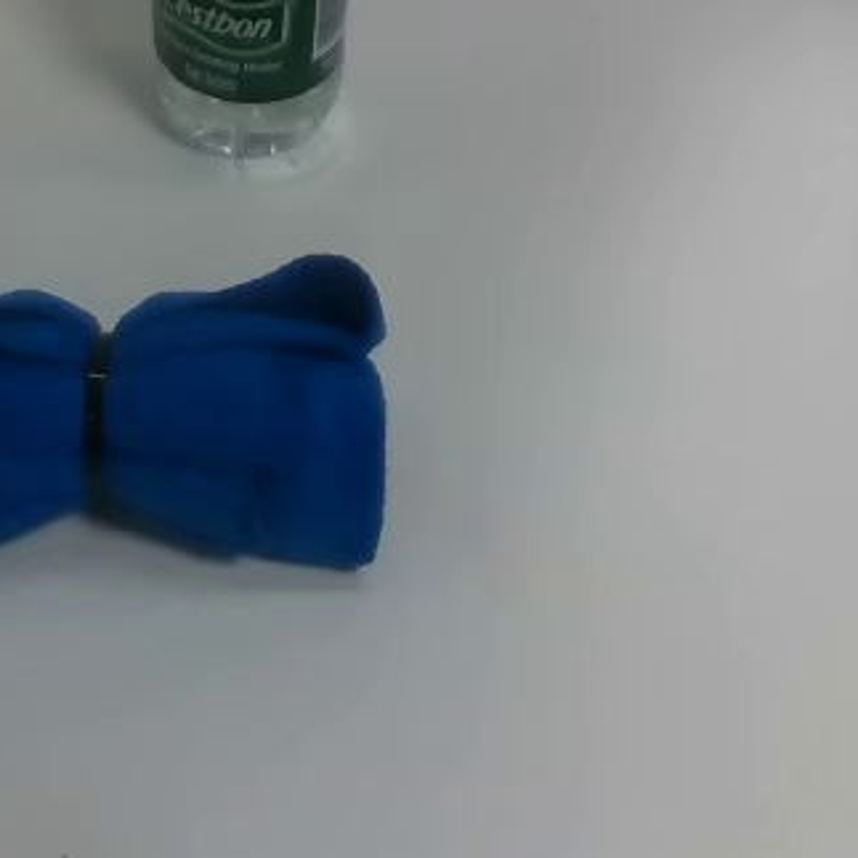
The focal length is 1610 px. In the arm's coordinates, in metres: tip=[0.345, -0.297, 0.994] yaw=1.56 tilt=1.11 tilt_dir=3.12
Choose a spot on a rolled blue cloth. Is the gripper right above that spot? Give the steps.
Rolled blue cloth: at (78, 413)
Spot straight below the gripper: below the image
Error right in the image ≈ -0.037 m
Error up in the image ≈ 0.203 m
Image right, in the arm's axes = (cos(yaw), sin(yaw)) = (cos(1.56), sin(1.56)) = (0.011, 1.000)
Image up, in the arm's axes = (-sin(yaw), cos(yaw)) = (-1.000, 0.011)
Move = error right * image right + error up * image up = -0.037 * (0.011, 1.000) + 0.203 * (-1.000, 0.011) = (-0.203, -0.035) m
Goal = tip + move = (0.345, -0.297) + (-0.203, -0.035) = (0.142, -0.332) m
Distance to move = sqrt((-0.203)^2 + (-0.035)^2) = 0.206 m
Lined up (within 0.02 m)? 0.206 >= 0.02, so no
